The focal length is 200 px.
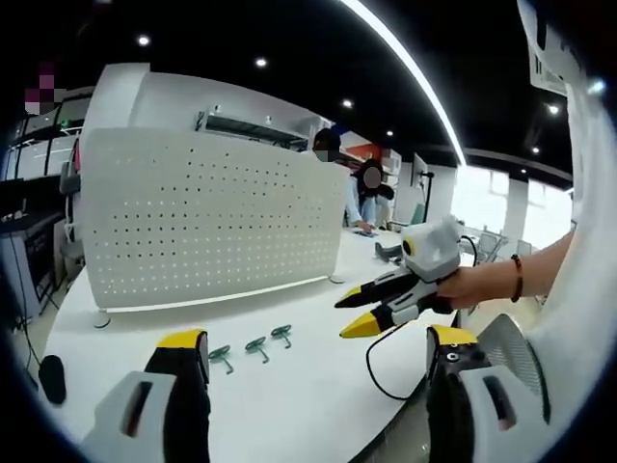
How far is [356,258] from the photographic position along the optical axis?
3.150 ft

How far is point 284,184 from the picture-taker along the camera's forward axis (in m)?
0.484

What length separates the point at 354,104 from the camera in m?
3.304

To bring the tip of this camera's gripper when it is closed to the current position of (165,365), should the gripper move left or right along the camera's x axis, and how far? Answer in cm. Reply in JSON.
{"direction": "left", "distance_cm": 6.1}

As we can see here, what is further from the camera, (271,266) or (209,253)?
(271,266)

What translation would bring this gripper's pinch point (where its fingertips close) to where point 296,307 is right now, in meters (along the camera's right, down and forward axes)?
(-0.039, 0.121, 0.349)

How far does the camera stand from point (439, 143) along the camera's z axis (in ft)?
13.591

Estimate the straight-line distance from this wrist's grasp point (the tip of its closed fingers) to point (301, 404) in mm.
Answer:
201

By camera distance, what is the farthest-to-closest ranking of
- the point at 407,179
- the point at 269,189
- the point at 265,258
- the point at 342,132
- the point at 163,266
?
the point at 407,179 > the point at 342,132 > the point at 265,258 > the point at 269,189 > the point at 163,266

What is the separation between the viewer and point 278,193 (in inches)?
18.87

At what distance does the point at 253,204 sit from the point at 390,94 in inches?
139.73

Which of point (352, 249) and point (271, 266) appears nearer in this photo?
point (271, 266)

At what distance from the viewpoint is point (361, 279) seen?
710 mm

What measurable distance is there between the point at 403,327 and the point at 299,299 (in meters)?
0.274

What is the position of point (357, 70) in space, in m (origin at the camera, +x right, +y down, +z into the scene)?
(0.636, -2.415, 2.203)

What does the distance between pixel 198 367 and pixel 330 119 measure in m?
4.275

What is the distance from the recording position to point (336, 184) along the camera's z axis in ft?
1.985

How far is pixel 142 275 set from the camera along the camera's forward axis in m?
0.299

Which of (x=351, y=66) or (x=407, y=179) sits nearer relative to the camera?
(x=351, y=66)

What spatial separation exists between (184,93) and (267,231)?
9.151 ft

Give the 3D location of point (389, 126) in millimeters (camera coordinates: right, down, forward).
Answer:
(1791, -2569, 4055)

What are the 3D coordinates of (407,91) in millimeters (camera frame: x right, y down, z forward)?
(1523, -2360, 2434)

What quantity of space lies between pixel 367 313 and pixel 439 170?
6224mm

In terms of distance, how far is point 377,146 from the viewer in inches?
185.08

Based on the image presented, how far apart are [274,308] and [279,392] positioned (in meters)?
0.237

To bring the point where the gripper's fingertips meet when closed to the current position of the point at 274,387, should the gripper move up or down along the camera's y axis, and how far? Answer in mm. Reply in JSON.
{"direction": "down", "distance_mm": 170}

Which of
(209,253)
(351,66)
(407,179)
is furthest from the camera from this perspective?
(407,179)
